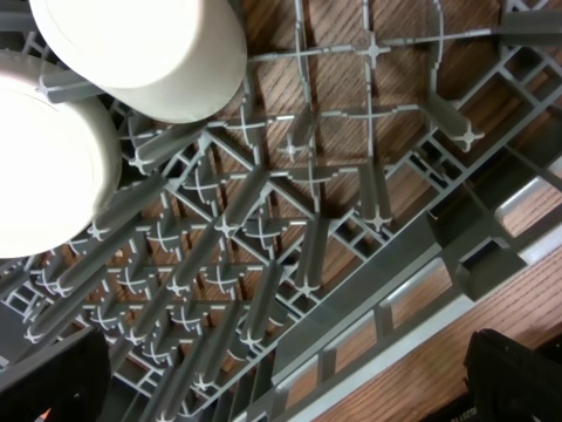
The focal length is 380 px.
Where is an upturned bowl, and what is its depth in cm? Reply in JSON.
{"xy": [4, 164], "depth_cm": 18.9}
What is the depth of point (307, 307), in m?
0.298
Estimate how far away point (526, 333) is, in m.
0.301
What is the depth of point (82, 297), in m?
0.284
